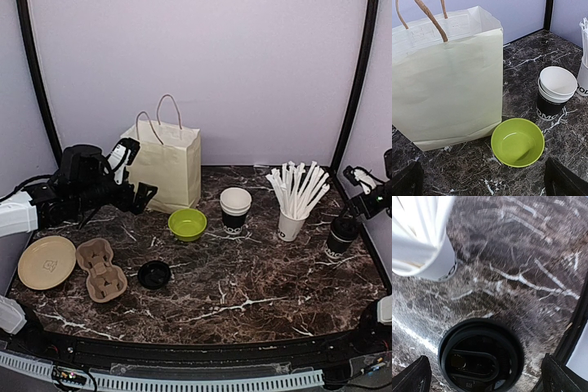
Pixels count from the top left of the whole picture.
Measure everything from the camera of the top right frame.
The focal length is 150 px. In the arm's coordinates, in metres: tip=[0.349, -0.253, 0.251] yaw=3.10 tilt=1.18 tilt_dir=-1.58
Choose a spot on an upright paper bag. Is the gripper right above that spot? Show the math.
Upright paper bag: pixel (438, 82)
Where the gripper would land: (492, 194)
Offset right in the picture ≈ -0.061 m
Offset up in the picture ≈ 0.119 m
Picture right, in the arm's axes = (cos(yaw), sin(yaw)) = (cos(3.10), sin(3.10)) = (-0.999, 0.042)
Picture up, in the arm's axes = (-sin(yaw), cos(yaw)) = (-0.042, -0.999)
Move = offset right × picture right + offset up × picture up = -0.061 × (-0.999, 0.042) + 0.119 × (-0.042, -0.999) = (0.056, -0.121) m
New position = tip + move = (0.349, -0.253) + (0.056, -0.121) = (0.405, -0.374) m
Distance to move = √(0.056² + (-0.121)²) = 0.133 m
Lined up (within 0.02 m)? 0.133 ≥ 0.02, so no
